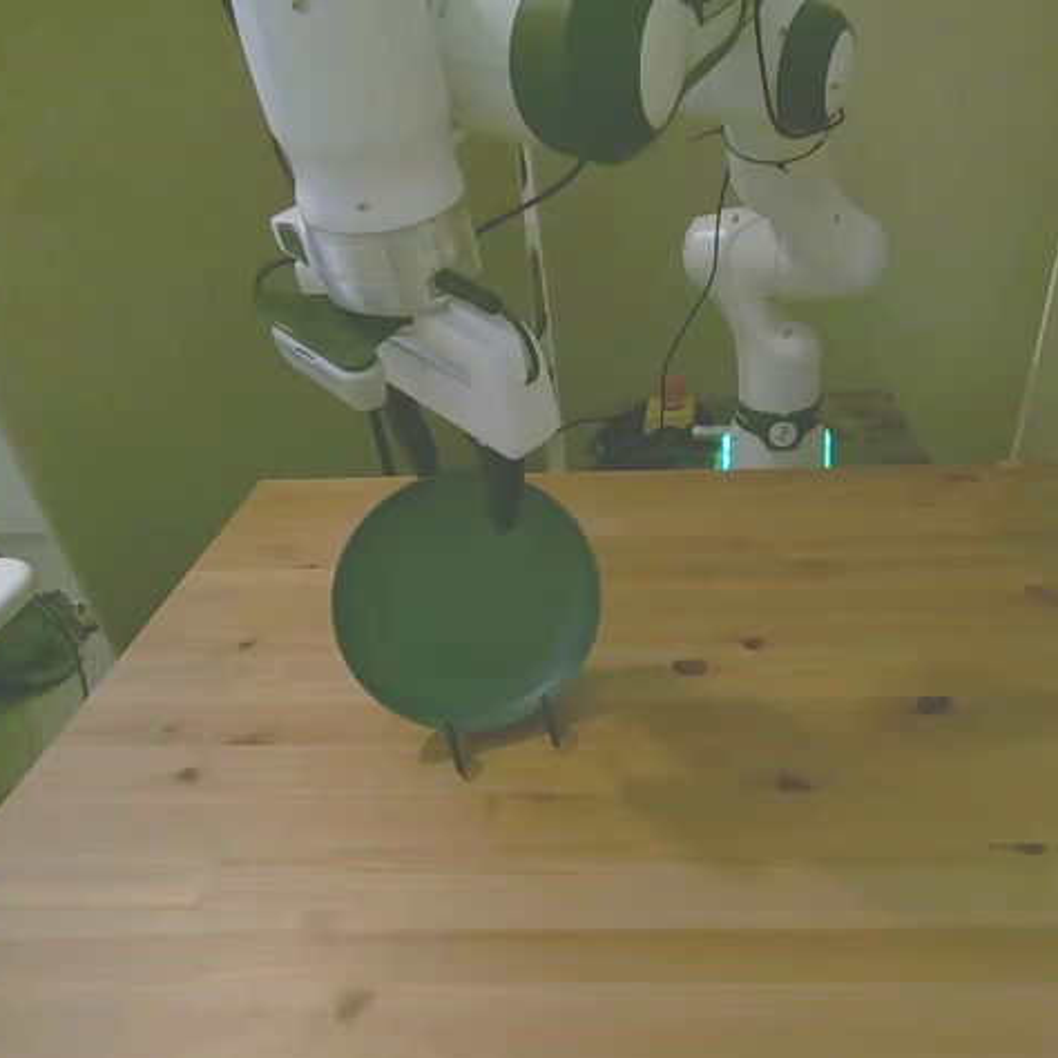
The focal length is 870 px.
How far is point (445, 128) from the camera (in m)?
0.431
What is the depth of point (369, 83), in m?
0.383
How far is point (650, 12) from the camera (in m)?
0.406
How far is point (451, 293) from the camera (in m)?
0.456
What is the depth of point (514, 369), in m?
0.458
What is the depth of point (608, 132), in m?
0.430
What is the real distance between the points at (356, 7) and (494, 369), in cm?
16.6
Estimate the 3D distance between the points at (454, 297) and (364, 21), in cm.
13.2
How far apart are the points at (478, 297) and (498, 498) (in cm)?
15.5
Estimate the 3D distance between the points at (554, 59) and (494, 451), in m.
0.217
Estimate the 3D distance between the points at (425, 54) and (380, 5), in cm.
3.1
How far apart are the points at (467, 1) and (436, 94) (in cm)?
5.0
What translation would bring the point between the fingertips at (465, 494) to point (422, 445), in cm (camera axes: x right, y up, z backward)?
-3.1, 3.5, -0.2
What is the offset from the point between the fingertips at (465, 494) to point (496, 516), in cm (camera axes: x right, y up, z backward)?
3.0, -1.7, 4.2
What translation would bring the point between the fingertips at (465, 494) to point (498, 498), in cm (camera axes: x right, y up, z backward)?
3.3, -0.5, 5.3
